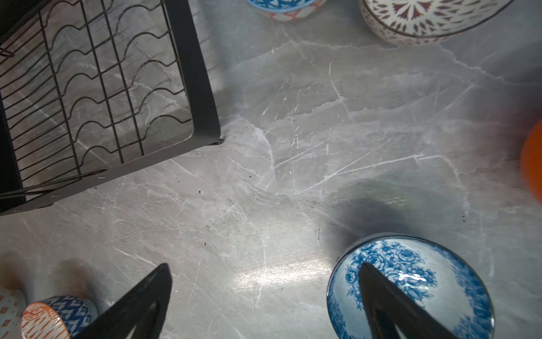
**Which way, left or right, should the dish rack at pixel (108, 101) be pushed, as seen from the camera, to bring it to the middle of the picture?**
right

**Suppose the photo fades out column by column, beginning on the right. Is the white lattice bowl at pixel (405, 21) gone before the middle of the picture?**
yes

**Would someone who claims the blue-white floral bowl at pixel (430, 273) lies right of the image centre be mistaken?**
no

